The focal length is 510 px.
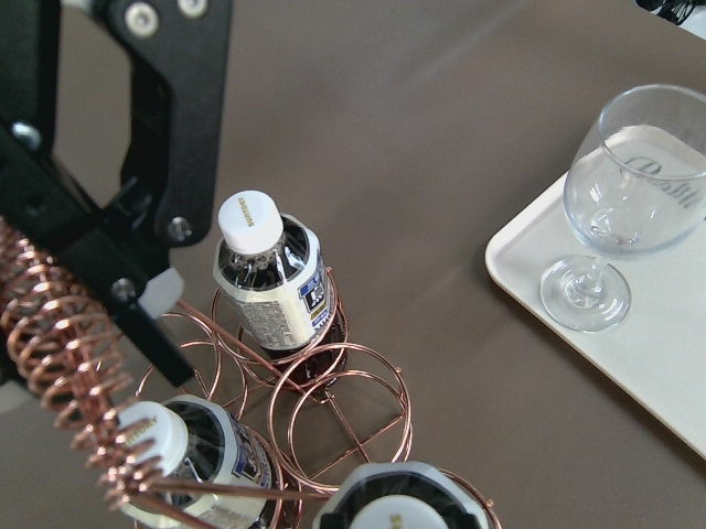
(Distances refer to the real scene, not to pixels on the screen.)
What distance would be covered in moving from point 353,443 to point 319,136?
335mm

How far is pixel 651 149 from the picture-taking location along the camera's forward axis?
0.934 feet

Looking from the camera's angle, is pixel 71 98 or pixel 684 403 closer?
pixel 684 403

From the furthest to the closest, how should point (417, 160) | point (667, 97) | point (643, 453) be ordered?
1. point (417, 160)
2. point (643, 453)
3. point (667, 97)

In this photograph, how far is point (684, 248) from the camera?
43.5 centimetres

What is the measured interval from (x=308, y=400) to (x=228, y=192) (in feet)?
0.828

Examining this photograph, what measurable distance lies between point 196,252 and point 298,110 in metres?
0.208

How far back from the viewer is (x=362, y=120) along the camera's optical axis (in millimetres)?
574

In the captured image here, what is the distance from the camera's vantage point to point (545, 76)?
554mm

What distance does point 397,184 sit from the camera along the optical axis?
0.523 metres

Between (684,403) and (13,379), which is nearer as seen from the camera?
(13,379)

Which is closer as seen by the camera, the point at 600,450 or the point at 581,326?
the point at 600,450

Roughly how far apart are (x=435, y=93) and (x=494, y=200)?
16.0cm

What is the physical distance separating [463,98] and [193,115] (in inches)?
19.50

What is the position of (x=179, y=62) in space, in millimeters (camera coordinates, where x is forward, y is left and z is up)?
(107, 37, 42)

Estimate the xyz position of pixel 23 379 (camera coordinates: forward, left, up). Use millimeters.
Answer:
(129, 84, -30)

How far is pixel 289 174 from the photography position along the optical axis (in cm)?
55.7

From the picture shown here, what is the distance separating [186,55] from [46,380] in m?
0.087

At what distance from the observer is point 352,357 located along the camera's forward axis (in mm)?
445

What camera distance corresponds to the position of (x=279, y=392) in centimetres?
44.2

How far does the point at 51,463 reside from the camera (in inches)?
17.73

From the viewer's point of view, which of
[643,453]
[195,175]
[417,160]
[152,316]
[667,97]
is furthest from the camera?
[417,160]

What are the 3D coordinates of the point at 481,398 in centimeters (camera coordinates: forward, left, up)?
(40.8, -10.2, -10.9)
